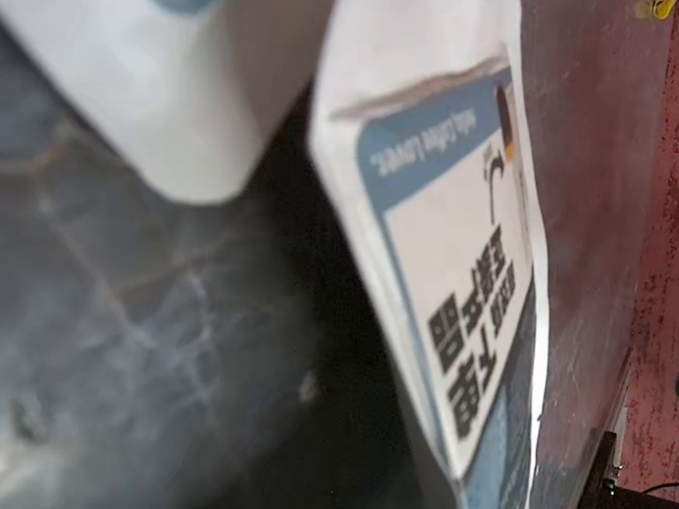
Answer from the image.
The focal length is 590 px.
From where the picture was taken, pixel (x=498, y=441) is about 99mm away.
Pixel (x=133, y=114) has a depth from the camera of 53mm.
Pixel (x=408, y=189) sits 74mm from the camera.
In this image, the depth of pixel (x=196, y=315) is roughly 68mm.
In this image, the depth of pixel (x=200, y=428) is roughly 70mm.
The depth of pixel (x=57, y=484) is 57mm.
